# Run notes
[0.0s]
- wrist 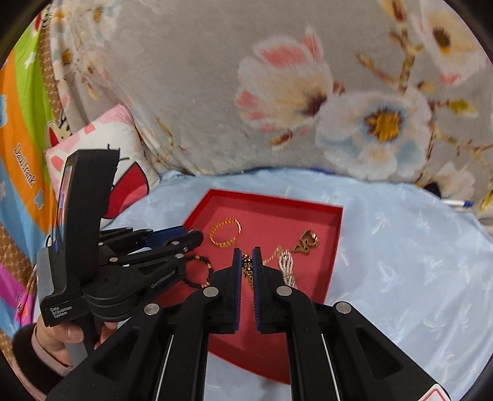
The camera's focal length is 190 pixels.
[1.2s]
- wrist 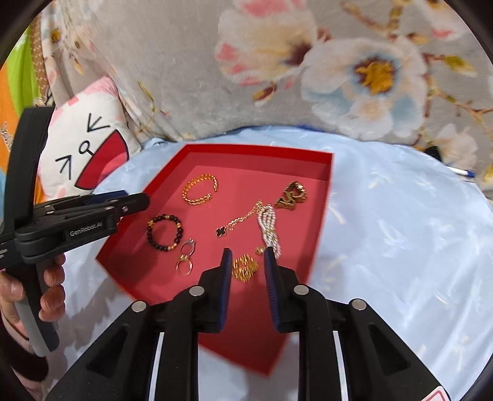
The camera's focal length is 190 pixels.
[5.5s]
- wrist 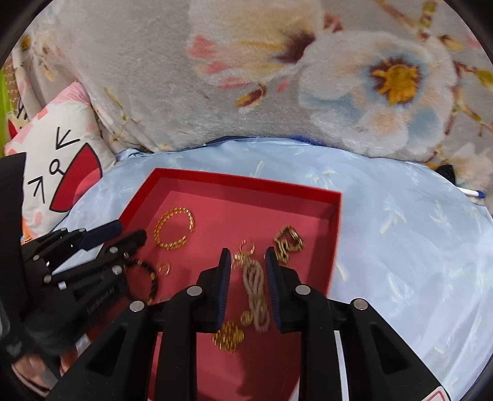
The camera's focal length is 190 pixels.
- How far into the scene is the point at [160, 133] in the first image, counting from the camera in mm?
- About 450mm.
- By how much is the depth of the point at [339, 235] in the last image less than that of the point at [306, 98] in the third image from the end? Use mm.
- 73mm.
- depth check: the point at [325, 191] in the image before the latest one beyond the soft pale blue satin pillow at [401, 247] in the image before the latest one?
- Yes.
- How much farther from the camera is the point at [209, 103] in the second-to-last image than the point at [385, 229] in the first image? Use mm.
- 111mm.
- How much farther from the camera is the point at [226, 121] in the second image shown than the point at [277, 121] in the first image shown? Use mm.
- 68mm.
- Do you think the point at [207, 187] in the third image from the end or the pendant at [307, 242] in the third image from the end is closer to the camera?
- The pendant at [307, 242] in the third image from the end.
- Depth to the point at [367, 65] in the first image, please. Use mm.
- About 166mm.
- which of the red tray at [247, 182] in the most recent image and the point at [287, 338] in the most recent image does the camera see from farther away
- The red tray at [247, 182] in the most recent image.
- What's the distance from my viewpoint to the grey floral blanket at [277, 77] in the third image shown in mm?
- About 196mm.
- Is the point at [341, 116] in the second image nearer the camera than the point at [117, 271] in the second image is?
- No.
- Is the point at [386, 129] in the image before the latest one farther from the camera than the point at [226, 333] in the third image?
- Yes.
